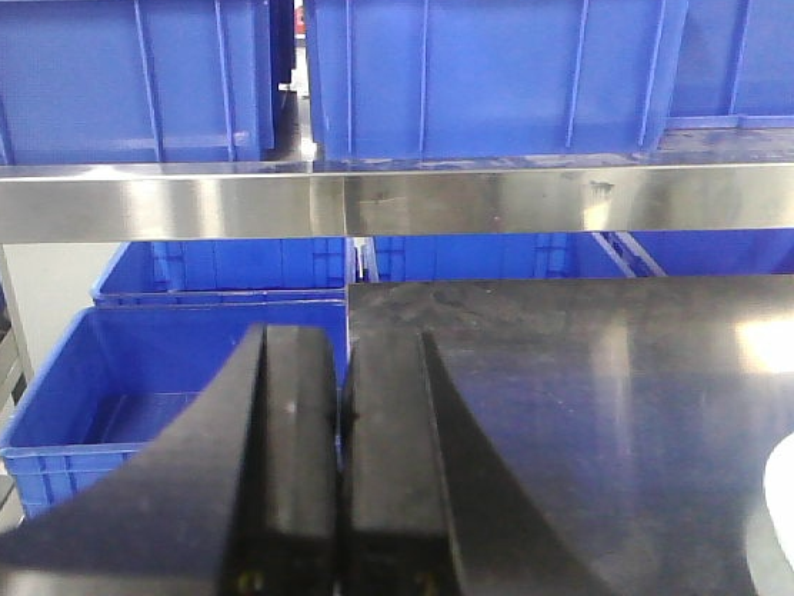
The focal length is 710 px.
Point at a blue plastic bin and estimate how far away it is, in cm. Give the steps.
Position in the image: (440, 60)
Edges: (307, 56), (677, 49)
Size in pixels = √((677 - 307)² + (56 - 49)²) = 370 px
Physical size ≈ 32.1 cm
Distance from the camera = focal length × physical size / size in pixels = 710 × 32.1 / 370 = 61.6 cm
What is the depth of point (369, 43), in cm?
61.7
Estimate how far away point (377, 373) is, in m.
0.10
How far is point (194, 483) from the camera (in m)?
0.07
